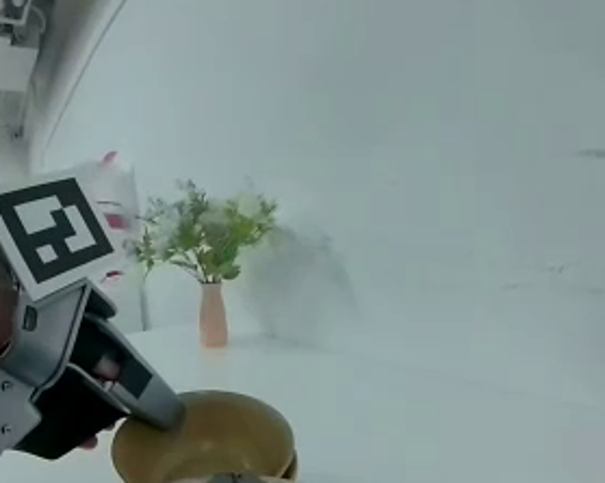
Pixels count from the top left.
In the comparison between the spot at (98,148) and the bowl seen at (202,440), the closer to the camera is the bowl seen at (202,440).
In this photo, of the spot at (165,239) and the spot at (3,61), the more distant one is the spot at (3,61).
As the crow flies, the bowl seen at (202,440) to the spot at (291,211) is 50.5 cm.
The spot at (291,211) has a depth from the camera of 66.2 cm.
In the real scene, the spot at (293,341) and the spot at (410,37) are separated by 57.7 cm, point to point.
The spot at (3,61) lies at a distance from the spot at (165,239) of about 356.5 cm.
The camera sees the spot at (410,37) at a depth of 49.6 cm.
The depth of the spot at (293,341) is 65.5 cm.
